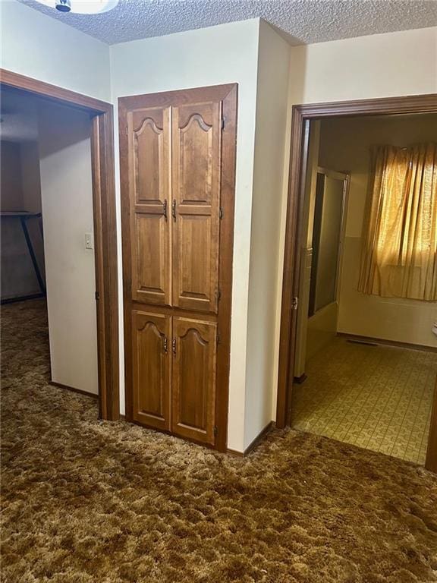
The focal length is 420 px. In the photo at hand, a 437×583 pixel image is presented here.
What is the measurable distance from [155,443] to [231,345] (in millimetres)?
843

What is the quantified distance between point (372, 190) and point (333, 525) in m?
3.55

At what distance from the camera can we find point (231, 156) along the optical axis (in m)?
2.26

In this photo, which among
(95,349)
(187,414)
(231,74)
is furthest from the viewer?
(95,349)

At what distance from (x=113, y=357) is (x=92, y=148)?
53.8 inches

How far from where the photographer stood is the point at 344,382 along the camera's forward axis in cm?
373

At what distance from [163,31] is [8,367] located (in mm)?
3062

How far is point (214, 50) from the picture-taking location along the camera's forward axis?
88.4 inches

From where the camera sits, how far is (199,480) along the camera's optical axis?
7.66ft

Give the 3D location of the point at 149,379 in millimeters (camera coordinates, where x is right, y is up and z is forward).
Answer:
(-454, -585, 2785)

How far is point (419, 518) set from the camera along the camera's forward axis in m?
2.09

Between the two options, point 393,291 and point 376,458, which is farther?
point 393,291

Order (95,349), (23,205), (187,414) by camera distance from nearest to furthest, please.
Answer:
(187,414) < (95,349) < (23,205)

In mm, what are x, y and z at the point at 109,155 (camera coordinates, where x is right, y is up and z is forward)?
(-674, 838, 2605)

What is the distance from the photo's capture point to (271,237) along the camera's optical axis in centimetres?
257

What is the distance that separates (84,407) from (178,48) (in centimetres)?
248

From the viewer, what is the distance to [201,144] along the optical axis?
233cm

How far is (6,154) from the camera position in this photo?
6.87 meters

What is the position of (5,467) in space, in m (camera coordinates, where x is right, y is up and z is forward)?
(-1.21, -1.00, 2.40)

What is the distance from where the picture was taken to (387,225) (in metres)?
4.55

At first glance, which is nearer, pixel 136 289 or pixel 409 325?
pixel 136 289

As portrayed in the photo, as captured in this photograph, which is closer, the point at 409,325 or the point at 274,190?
the point at 274,190

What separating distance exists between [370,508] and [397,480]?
34 cm
